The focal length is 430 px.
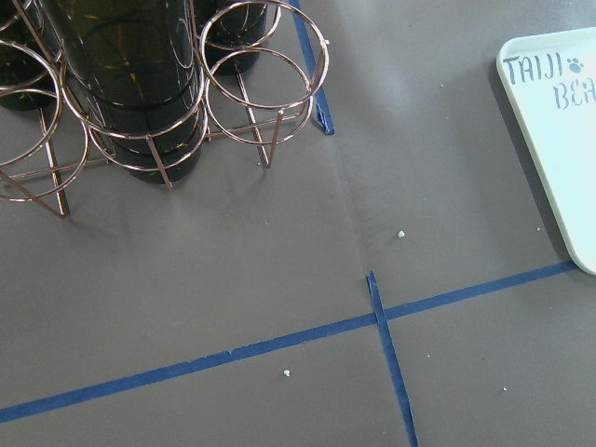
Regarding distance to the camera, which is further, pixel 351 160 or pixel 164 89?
pixel 351 160

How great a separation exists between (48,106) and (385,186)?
0.307m

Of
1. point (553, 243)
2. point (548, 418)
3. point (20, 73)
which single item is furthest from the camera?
point (553, 243)

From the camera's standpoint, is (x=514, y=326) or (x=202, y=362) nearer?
(x=202, y=362)

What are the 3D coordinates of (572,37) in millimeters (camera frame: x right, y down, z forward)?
(314, -216, 494)

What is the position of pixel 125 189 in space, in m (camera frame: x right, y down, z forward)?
(-0.147, -0.031, 0.369)

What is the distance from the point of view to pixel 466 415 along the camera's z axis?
37.7cm

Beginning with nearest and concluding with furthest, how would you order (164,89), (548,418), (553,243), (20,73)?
(164,89)
(20,73)
(548,418)
(553,243)

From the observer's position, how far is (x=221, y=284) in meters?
0.365

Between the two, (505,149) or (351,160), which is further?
(505,149)

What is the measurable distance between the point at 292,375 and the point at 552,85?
416 millimetres

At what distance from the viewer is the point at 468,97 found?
1.489ft

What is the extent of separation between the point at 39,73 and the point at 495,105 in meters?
0.426

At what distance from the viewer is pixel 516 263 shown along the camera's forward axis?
420mm

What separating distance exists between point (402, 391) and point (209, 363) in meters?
0.166

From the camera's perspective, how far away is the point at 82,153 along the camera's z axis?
1.210ft

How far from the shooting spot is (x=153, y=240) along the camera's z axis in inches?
14.30

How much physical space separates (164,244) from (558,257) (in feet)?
1.236

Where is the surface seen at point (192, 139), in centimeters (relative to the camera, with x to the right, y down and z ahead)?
(-8.0, -6.5, 32.6)

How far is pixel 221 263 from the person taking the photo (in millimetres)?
369

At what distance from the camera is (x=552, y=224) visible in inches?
17.20

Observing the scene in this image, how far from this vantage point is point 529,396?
39.1 centimetres

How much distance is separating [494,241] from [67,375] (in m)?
0.390
